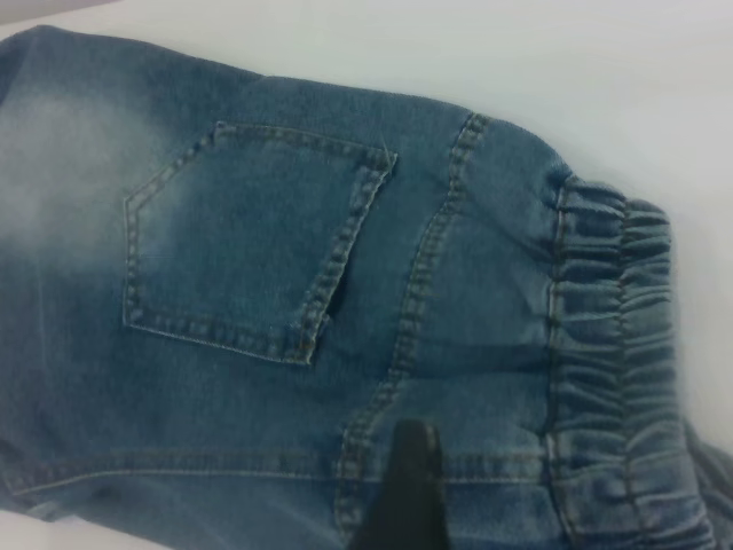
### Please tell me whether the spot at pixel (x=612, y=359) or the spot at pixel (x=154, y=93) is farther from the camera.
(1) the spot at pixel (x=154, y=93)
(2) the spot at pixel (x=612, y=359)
(1)

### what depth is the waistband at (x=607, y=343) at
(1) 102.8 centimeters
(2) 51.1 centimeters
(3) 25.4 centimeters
(3)

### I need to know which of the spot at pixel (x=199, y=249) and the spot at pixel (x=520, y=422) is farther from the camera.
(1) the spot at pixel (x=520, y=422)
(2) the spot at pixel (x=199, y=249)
(2)

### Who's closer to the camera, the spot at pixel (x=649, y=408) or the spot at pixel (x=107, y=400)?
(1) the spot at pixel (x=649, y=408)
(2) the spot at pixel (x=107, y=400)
(1)

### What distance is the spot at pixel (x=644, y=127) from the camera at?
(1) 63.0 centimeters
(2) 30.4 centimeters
(2)

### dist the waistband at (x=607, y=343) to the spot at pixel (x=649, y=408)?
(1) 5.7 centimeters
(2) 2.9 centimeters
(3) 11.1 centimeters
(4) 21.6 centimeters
(2)

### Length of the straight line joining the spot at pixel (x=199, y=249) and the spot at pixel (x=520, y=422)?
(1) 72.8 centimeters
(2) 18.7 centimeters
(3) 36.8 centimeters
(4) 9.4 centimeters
(2)

